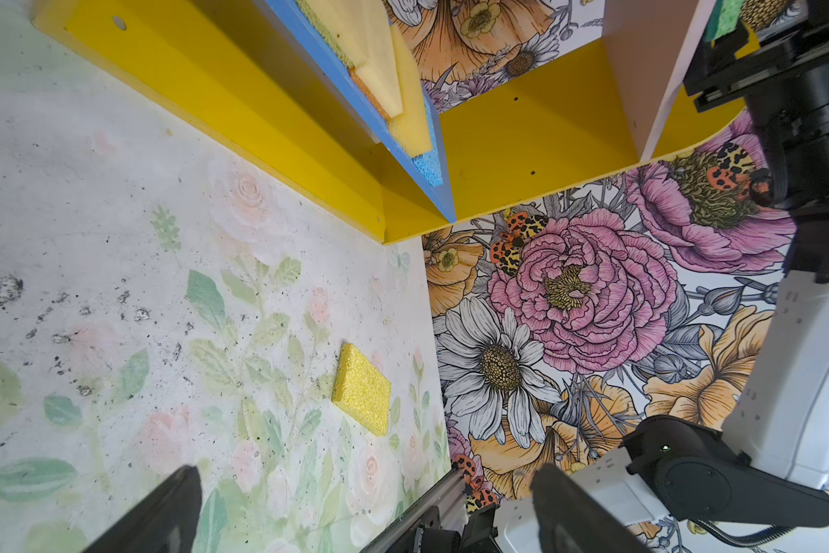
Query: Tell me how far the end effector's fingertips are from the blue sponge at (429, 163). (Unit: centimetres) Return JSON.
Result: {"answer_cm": 39.5}
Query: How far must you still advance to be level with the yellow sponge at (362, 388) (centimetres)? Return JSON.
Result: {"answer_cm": 29.2}
